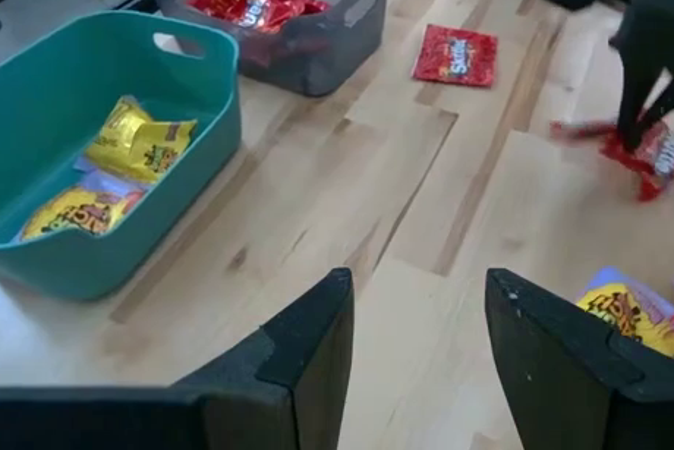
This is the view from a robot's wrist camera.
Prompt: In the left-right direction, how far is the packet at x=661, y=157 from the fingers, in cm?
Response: right by 20.1 cm

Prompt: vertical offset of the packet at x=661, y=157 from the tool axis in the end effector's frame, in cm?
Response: down by 3.2 cm

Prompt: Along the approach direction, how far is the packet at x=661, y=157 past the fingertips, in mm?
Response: 248 mm

